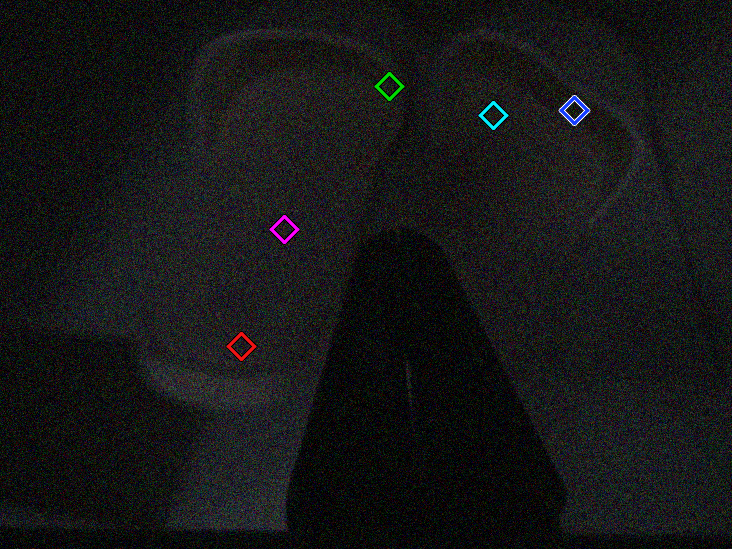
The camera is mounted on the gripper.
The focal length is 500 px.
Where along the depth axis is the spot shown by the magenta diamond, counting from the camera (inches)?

About 7.4 in

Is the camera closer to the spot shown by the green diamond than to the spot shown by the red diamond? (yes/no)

No

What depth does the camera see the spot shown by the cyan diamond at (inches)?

About 8.4 in

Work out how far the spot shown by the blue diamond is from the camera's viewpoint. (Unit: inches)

About 8.4 in

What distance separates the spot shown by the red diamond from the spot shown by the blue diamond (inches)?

About 6.7 in

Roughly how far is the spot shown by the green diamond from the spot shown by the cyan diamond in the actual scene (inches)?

About 1.8 in

